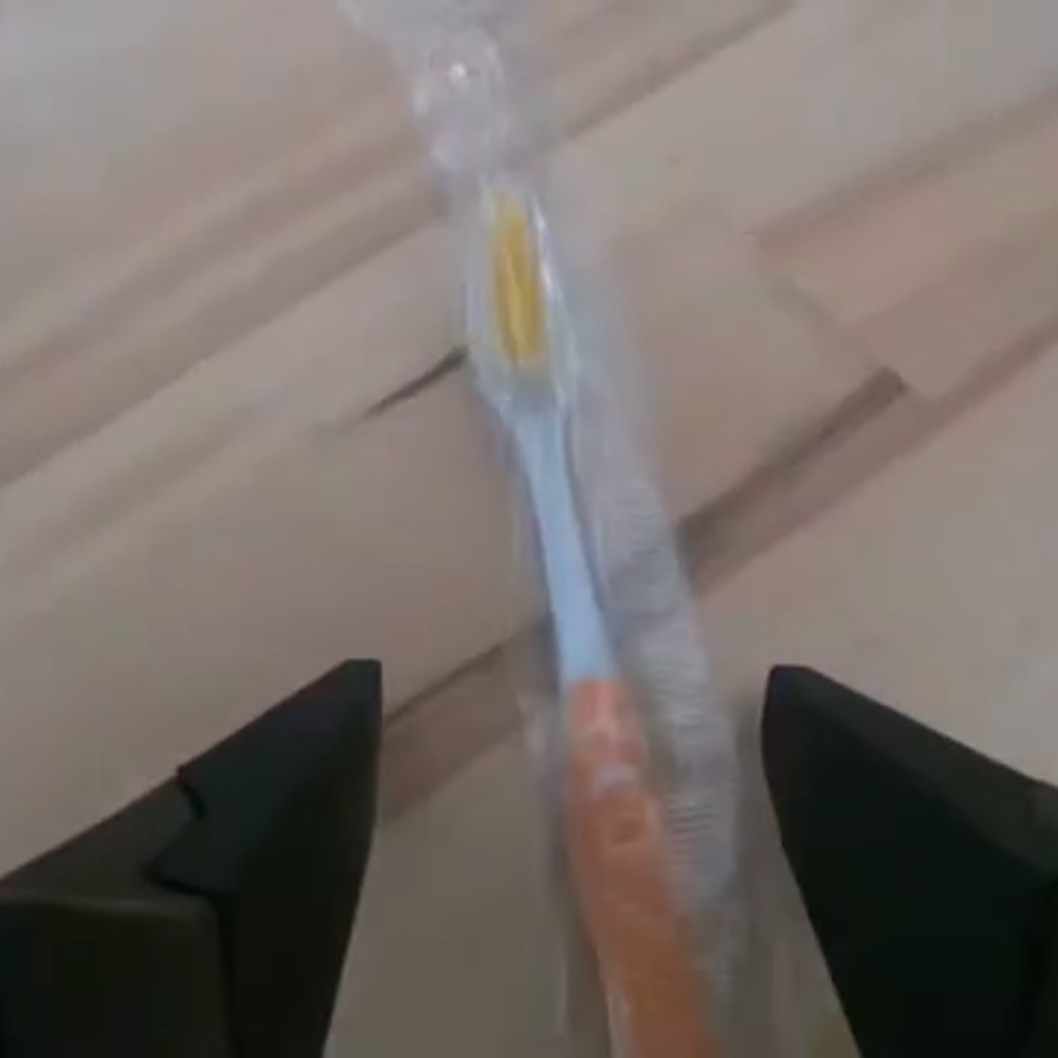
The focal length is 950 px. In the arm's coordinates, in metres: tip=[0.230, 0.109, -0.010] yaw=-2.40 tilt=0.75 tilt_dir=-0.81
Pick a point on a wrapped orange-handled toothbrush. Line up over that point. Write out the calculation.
Wrapped orange-handled toothbrush: pixel (571, 636)
Where the gripper would land: (568, 718)
Gap right in the picture ~ 0.001 m
Gap up in the picture ~ 0.010 m
Picture right, in the arm's axes = (cos(yaw), sin(yaw)) = (cos(-2.40), sin(-2.40)) = (-0.737, -0.675)
Picture up, in the arm's axes = (-sin(yaw), cos(yaw)) = (0.675, -0.737)
Move = gap right * picture right + gap up * picture up = 0.001 * (-0.737, -0.675) + 0.010 * (0.675, -0.737) = (0.006, -0.008) m
Target = tip + move = (0.230, 0.109) + (0.006, -0.008) = (0.236, 0.101) m
Length of the move = sqrt(0.006**2 + (-0.008)**2) = 0.010 m
Lined up before moving (within 0.02 m)? 0.010 < 0.02, so yes
